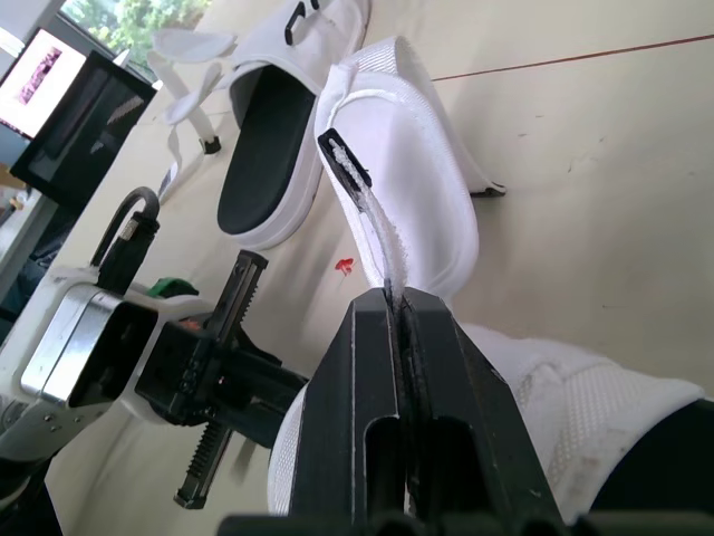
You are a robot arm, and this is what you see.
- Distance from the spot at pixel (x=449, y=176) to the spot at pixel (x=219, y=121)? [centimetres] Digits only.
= 39.3
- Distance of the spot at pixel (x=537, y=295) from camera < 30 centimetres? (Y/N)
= Y
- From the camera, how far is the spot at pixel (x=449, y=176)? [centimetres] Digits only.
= 12.6
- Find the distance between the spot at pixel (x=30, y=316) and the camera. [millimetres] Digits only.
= 143
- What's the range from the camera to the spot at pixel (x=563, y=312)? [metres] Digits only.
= 0.158
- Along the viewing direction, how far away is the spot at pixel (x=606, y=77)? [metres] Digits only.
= 0.189
